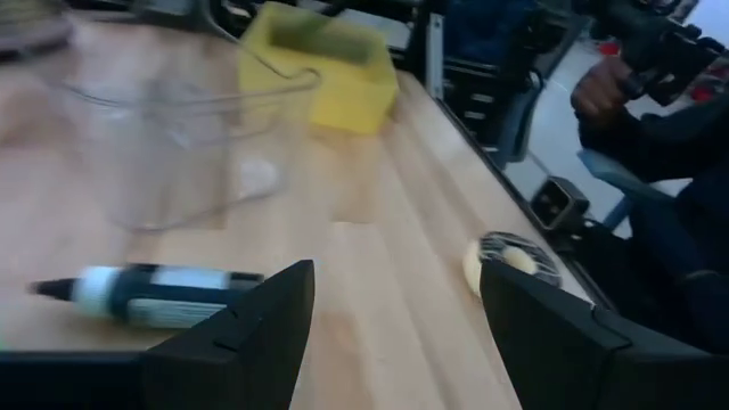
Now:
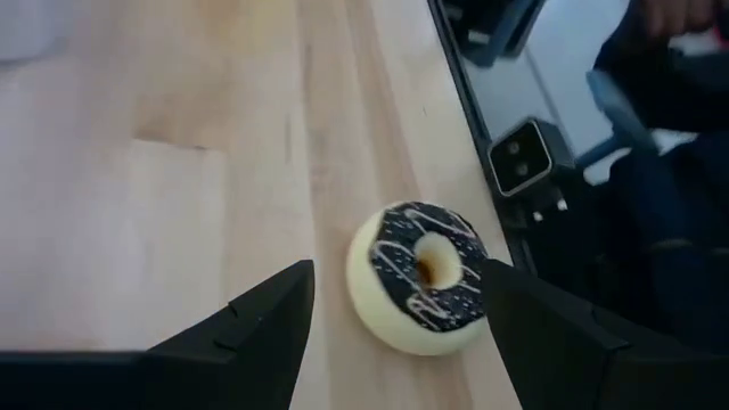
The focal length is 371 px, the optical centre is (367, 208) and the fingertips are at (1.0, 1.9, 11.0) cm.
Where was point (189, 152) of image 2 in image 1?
[359, 225]
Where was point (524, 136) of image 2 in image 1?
[548, 188]
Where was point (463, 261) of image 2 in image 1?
[535, 260]
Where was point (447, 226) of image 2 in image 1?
[518, 241]
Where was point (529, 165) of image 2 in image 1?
[558, 206]
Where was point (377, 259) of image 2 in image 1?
[484, 259]
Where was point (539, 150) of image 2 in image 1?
[561, 195]
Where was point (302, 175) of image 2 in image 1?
[419, 230]
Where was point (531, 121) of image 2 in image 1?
[550, 178]
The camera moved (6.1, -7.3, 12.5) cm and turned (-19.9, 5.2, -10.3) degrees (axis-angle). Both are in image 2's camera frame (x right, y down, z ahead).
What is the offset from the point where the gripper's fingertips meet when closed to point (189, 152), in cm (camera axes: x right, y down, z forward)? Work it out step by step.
Same point in image 1: (359, 225)
Lens distortion: small
With the camera's turn undone = (359, 225) rotated by (19.9, -5.2, 10.3) degrees = (333, 88)
Shift in x = 333 - 189 = 144 px
Pixels from centre = 333 - 367 = -34 px
Depth = (focal length × move right - pixels from centre × move ahead) / shift = (371 × 6.1 - (-34) × 12.5) / 144 = (2263.1 - (-425)) / 144 = 2688.1 / 144 = 18.7 cm
Right of the camera = (x - centre x) × depth / focal length = (189 - 367) × 18.7 / 371 = -9.0 cm
Down from the camera = (y - centre y) × depth / focal length = (152 - 208) × 18.7 / 371 = -2.8 cm
Offset = (right, down, depth) - fingertips = (-9.0, -2.8, 18.7) - (1.0, 1.9, 11.0) = (-10.0, -4.7, 7.7) cm
Would the fingertips close on that exact spot? no
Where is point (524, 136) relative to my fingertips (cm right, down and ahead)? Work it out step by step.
Same point in image 1: (548, 188)
Lens distortion: small
With the camera's turn undone = (548, 188) rotated by (19.9, -5.2, 10.3) degrees = (531, 87)
Shift in y = 87 - 136 = -49 px
Pixels from centre = 87 - 208 = -121 px
Depth = (focal length × move down - pixels from centre × move ahead) / shift = (371 × (-7.3) - (-121) × 12.5) / (-49) = (-2708.3 - (-1512.5)) / (-49) = -1195.8 / (-49) = 24.4 cm
Right of the camera = (x - centre x) × depth / focal length = (524 - 367) × 24.4 / 371 = 10.3 cm
Down from the camera = (y - centre y) × depth / focal length = (136 - 208) × 24.4 / 371 = -4.7 cm
Offset = (right, down, depth) - fingertips = (10.3, -4.7, 24.4) - (1.0, 1.9, 11.0) = (9.3, -6.6, 13.4) cm
Would the fingertips close on that exact spot? no
